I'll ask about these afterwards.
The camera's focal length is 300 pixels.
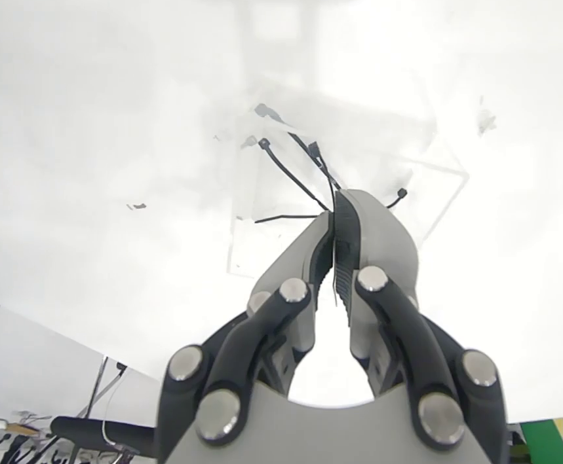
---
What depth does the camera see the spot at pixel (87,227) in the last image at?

8.8 in.

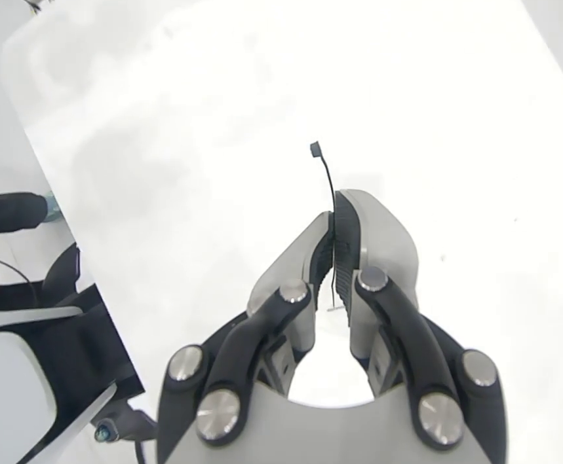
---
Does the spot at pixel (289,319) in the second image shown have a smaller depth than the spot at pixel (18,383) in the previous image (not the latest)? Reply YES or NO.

YES.

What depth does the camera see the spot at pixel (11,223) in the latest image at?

46.6 in.

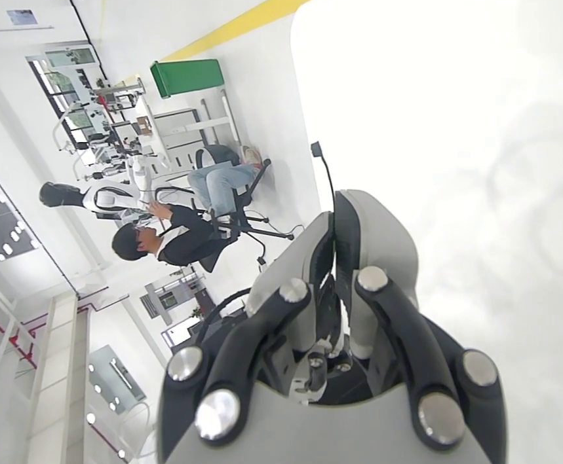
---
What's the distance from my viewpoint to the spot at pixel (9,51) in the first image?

5.7 in.

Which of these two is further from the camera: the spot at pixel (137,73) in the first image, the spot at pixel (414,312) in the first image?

The spot at pixel (137,73) in the first image.

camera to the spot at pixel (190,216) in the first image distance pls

7.9 in.

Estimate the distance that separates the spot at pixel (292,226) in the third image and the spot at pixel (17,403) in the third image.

225.1 in.

